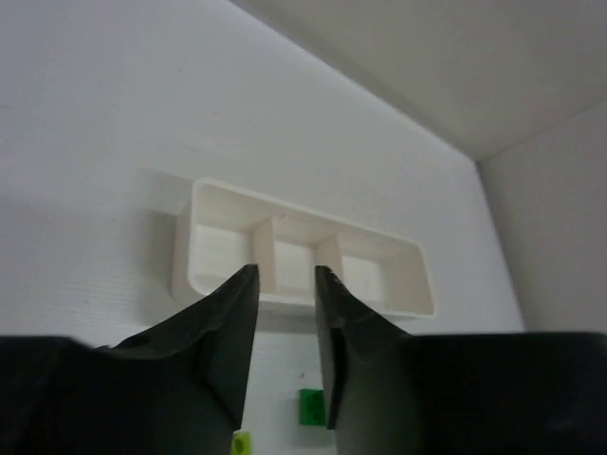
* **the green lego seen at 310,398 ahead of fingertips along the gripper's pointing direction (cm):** 1.7
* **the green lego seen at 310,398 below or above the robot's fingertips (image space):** below
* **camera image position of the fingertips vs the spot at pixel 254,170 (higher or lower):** lower
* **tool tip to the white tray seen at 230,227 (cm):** 22.3
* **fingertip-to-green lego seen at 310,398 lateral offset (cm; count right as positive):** +1.1
